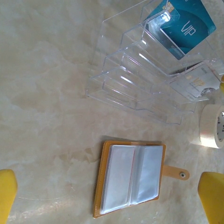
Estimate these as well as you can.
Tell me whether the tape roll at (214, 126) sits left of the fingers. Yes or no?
no
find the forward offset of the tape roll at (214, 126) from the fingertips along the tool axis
323 millimeters
